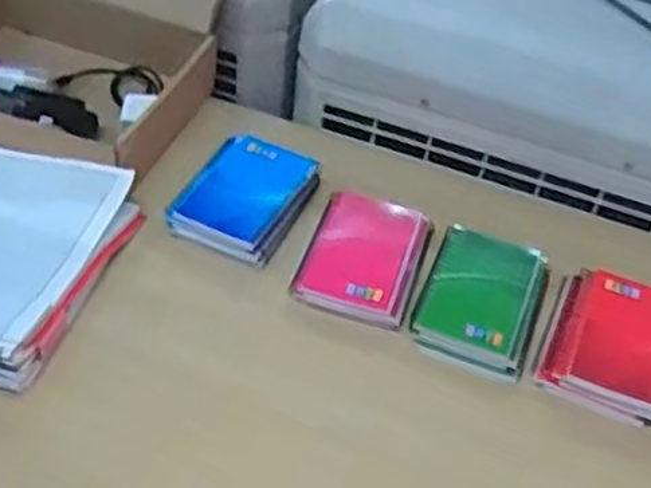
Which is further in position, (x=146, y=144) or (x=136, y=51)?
(x=136, y=51)

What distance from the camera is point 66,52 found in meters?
1.039

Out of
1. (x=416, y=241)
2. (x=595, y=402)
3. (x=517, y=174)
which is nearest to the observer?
(x=595, y=402)

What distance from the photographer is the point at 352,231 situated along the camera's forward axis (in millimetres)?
860

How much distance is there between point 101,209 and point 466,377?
13.74 inches

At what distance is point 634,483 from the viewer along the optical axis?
0.753m

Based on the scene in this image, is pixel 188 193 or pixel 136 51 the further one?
pixel 136 51

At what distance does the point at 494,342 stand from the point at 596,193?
0.252 metres

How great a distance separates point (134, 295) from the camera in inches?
30.60

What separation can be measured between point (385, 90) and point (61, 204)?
0.346 meters

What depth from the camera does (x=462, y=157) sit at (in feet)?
3.209

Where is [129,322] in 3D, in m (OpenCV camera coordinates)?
(-0.162, 0.065, 0.757)

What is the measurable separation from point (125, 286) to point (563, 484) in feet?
1.313

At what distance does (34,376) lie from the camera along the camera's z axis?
726 mm

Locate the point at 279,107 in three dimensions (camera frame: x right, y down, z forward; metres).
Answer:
(-0.053, -0.158, 1.069)

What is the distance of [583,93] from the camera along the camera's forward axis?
0.895 m

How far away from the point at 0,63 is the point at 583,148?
0.612 metres

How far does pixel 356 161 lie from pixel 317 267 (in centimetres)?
20.0

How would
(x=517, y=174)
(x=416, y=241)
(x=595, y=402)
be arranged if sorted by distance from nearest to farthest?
(x=595, y=402), (x=416, y=241), (x=517, y=174)

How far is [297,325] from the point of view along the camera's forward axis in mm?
782

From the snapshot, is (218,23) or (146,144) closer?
(146,144)

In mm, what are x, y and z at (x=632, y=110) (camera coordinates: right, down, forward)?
(293, -127, 885)

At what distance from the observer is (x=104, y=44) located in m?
1.042
